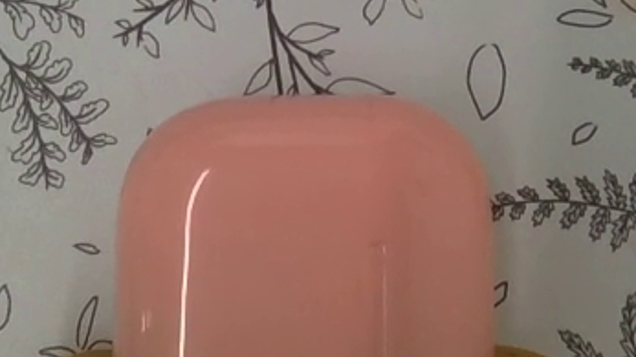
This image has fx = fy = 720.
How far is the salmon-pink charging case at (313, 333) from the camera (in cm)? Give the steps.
True span ≈ 4.2 cm
Opposite edges: (116, 333), (492, 333)
Apparent span = 492 − 116 = 376 px
Distance from the camera = focal length × true span ÷ apparent span = 720 × 4.2 ÷ 376 = 8.0 cm
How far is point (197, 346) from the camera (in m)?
0.08
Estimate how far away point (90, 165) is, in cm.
9.9
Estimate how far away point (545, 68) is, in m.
0.10
